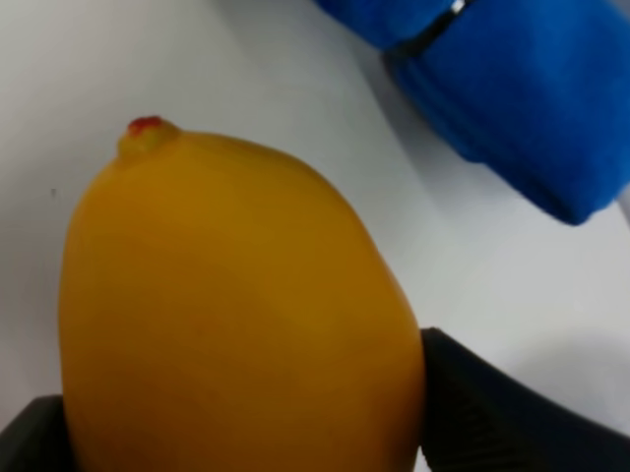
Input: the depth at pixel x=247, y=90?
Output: 0.178 metres.
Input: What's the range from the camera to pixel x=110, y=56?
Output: 0.168 metres.
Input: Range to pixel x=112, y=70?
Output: 0.168 metres.
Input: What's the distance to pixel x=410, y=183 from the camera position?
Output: 0.192 metres.
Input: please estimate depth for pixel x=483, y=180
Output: 0.199 metres.
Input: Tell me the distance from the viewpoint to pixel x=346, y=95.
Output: 0.186 metres.
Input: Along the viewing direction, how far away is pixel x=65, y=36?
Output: 0.165 metres.
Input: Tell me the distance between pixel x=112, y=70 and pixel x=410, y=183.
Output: 0.095 metres.
